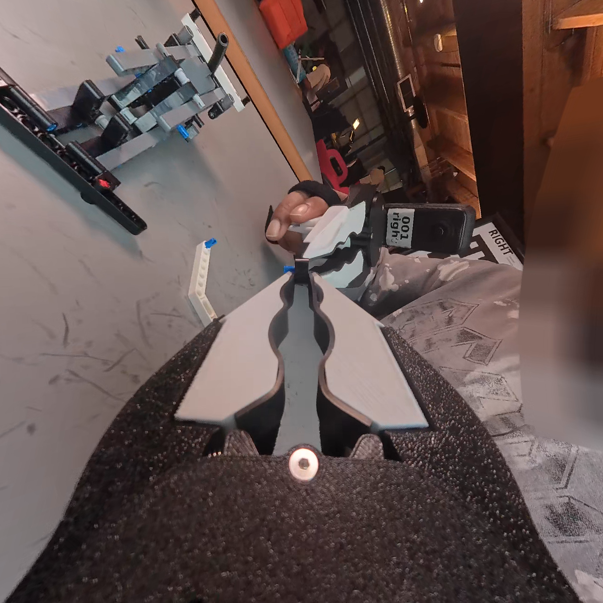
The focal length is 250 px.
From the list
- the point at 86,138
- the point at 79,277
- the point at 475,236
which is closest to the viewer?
the point at 79,277

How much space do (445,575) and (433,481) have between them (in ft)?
0.043

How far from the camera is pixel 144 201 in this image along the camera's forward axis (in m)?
0.172

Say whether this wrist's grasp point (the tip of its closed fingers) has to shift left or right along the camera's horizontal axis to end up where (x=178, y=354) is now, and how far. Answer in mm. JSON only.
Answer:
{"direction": "left", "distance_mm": 41}

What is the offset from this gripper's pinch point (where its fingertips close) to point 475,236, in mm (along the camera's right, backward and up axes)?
(524, -611, 183)

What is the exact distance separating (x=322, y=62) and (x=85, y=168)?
411.1cm

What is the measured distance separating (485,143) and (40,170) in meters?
4.851

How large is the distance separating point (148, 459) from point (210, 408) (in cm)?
1.6

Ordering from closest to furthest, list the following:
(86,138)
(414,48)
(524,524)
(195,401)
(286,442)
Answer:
1. (524,524)
2. (195,401)
3. (86,138)
4. (286,442)
5. (414,48)

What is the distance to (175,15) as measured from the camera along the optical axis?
0.349 metres

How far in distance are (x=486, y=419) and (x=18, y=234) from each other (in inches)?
14.57

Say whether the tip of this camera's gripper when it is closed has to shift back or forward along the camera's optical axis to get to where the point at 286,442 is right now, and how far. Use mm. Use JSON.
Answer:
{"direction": "forward", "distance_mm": 51}

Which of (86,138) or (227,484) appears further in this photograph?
(86,138)

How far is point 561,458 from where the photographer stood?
0.742ft

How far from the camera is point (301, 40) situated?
390.0 cm

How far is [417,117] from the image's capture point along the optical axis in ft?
13.573

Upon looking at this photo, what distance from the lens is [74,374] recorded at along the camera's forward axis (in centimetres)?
10.4

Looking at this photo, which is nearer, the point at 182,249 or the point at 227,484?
the point at 227,484

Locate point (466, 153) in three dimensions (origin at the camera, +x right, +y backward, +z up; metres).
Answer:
(3.229, -4.940, 2.885)

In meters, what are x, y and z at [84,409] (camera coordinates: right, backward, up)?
(-0.087, -0.102, -0.043)

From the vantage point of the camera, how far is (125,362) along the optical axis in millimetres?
122

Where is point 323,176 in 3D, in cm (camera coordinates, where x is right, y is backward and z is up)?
(8.2, -91.9, 45.2)

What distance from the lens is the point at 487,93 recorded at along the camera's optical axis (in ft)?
10.389

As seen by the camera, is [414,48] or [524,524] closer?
[524,524]

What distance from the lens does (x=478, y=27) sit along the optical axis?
9.419ft

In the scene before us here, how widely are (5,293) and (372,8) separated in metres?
6.133

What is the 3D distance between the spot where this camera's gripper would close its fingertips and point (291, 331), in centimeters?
14.5
